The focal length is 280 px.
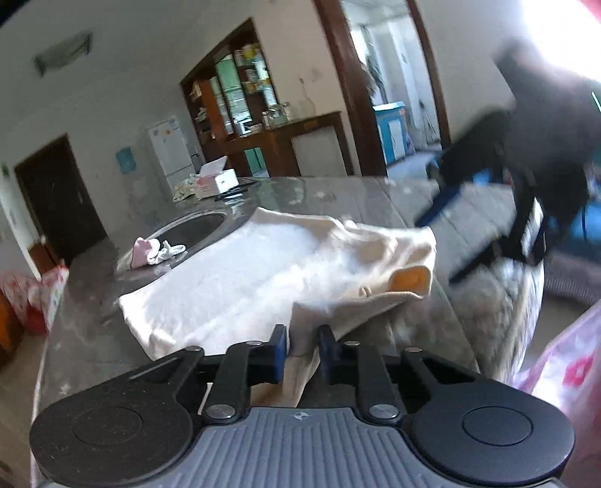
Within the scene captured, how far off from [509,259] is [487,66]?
1764 mm

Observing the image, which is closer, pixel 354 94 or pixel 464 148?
pixel 464 148

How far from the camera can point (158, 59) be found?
3149 millimetres

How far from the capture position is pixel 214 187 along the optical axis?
0.76 metres

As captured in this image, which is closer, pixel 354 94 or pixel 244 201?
pixel 244 201

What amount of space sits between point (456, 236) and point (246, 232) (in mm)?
292

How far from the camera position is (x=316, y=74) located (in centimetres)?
200.7

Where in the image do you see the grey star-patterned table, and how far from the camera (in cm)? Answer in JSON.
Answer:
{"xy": [86, 300], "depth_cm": 41.7}

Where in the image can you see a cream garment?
(263, 278)

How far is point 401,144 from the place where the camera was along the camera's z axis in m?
2.94

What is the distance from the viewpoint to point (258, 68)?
2.64 meters

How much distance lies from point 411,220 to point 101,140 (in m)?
4.56

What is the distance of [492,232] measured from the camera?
10.13 inches

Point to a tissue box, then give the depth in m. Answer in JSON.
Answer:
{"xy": [216, 182], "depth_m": 0.749}

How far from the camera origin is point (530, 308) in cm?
16.2

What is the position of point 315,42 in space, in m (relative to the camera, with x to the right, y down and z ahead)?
(0.114, -1.843, 1.795)

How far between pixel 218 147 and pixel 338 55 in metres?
2.69

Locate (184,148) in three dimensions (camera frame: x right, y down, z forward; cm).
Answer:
(-174.3, -170.0, 362.1)

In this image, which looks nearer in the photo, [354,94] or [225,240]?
[225,240]

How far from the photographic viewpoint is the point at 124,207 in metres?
3.62
